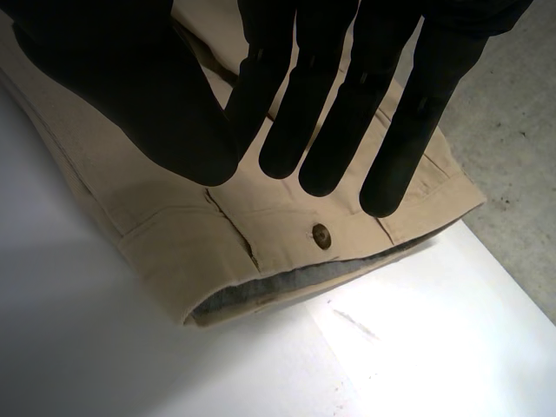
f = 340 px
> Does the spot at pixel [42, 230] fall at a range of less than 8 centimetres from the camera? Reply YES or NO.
NO
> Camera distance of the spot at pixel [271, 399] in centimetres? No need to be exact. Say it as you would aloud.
fifteen centimetres
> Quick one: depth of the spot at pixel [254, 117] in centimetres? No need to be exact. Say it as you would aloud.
thirteen centimetres
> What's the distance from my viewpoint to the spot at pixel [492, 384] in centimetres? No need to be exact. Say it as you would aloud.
twenty-nine centimetres
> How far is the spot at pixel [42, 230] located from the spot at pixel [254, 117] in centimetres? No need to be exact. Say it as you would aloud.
ten centimetres
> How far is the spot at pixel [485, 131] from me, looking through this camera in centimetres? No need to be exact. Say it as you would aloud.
sixty-one centimetres
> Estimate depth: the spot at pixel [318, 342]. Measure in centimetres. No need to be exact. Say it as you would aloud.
nineteen centimetres
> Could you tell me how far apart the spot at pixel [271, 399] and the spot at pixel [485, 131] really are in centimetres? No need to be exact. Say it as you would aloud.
sixty-four centimetres
